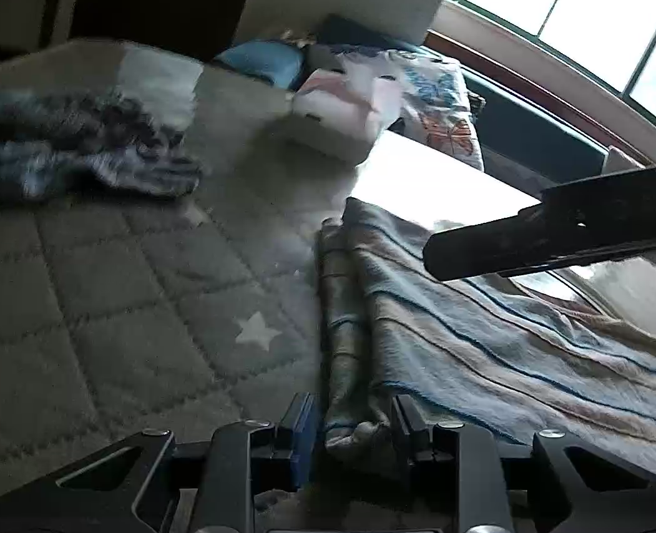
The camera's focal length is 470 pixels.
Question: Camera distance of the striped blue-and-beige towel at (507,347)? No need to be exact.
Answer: 27 cm

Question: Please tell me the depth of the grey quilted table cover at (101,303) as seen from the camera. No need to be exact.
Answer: 20 cm

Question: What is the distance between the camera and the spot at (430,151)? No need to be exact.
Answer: 60 cm

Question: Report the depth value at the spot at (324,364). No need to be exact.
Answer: 22 cm

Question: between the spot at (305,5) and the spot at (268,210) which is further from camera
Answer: the spot at (305,5)

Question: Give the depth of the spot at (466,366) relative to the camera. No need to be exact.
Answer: 23 cm

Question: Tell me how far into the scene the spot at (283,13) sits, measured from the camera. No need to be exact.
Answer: 178 cm

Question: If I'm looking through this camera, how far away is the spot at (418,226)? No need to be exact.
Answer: 32 cm

